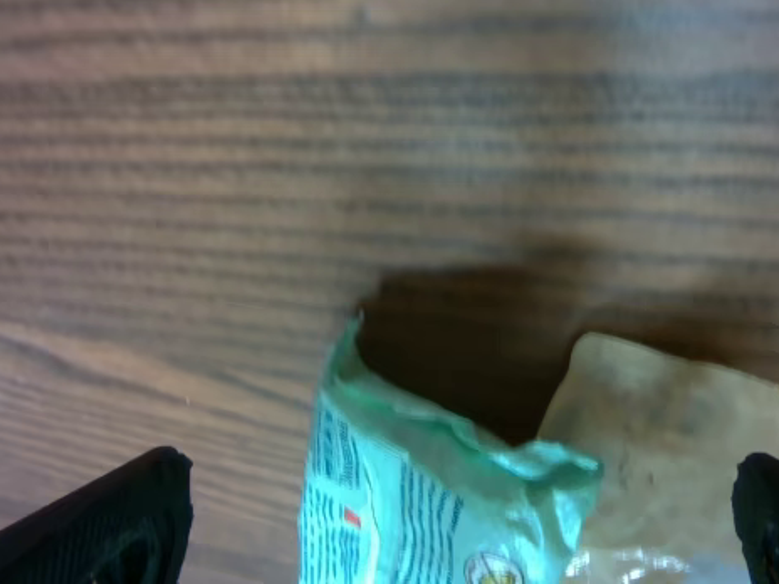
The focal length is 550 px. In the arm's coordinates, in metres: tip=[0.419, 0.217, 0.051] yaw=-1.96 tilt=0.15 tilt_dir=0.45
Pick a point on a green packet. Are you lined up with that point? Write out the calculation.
Green packet: at (428, 482)
Going straight down, the gripper lands at: (483, 418)
Offset right in the picture ≈ -0.011 m
Offset up in the picture ≈ -0.013 m
Picture right, in the arm's axes = (cos(yaw), sin(yaw)) = (cos(-1.96), sin(-1.96)) = (-0.379, -0.925)
Picture up, in the arm's axes = (-sin(yaw), cos(yaw)) = (0.925, -0.379)
Move = offset right · picture right + offset up · picture up = -0.011 · (-0.379, -0.925) + (-0.013) · (0.925, -0.379) = (-0.008, 0.015) m
New position = tip + move = (0.419, 0.217) + (-0.008, 0.015) = (0.411, 0.232) m
Distance to move = √((-0.008)² + 0.015²) = 0.017 m
Lined up (within 0.02 m)? 0.017 < 0.02, so yes
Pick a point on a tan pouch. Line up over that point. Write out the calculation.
Tan pouch: at (663, 425)
Going straight down, the gripper lands at: (483, 418)
Offset right in the picture ≈ 0.039 m
Offset up in the picture ≈ -0.006 m
Picture right, in the arm's axes = (cos(yaw), sin(yaw)) = (cos(-1.96), sin(-1.96)) = (-0.379, -0.925)
Picture up, in the arm's axes = (-sin(yaw), cos(yaw)) = (0.925, -0.379)
Move = offset right · picture right + offset up · picture up = 0.039 · (-0.379, -0.925) + (-0.006) · (0.925, -0.379) = (-0.020, -0.034) m
New position = tip + move = (0.419, 0.217) + (-0.020, -0.034) = (0.399, 0.183) m
Distance to move = √((-0.020)² + (-0.034)²) = 0.039 m
Lined up already (within 0.02 m)? 0.039 ≥ 0.02, so no
